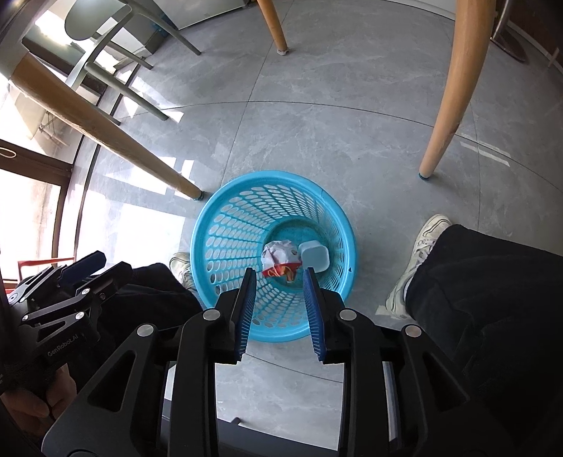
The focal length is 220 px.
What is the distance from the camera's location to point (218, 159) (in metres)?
0.663

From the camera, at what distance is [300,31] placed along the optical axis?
647 millimetres

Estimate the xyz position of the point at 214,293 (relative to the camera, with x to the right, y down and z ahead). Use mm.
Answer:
(-117, 114, 363)

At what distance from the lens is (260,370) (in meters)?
0.561

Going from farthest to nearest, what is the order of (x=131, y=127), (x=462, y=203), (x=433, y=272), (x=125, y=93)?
1. (x=131, y=127)
2. (x=125, y=93)
3. (x=462, y=203)
4. (x=433, y=272)

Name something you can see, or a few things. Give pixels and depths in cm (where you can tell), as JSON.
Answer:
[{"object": "green chair", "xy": [102, 39]}, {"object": "small pale blue cup", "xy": [314, 258], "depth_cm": 50.2}]

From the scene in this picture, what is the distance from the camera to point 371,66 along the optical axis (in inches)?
22.03

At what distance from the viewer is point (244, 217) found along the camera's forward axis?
45.8 cm

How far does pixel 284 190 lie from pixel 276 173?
0.166 ft

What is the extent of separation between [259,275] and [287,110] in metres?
0.497

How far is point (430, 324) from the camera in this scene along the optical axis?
245mm

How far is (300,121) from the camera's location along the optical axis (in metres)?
0.605

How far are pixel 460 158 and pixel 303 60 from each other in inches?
24.67

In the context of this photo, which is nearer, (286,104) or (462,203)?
(462,203)

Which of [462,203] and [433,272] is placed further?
[462,203]

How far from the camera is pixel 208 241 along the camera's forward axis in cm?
38.7

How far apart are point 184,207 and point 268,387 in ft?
2.097

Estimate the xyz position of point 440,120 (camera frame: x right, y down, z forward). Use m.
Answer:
(0.274, -0.181, 0.272)
